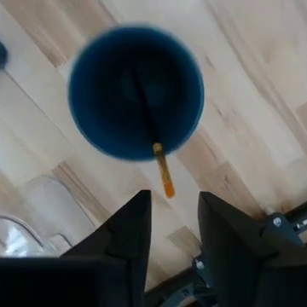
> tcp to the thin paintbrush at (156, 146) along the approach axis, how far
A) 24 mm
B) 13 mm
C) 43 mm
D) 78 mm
D
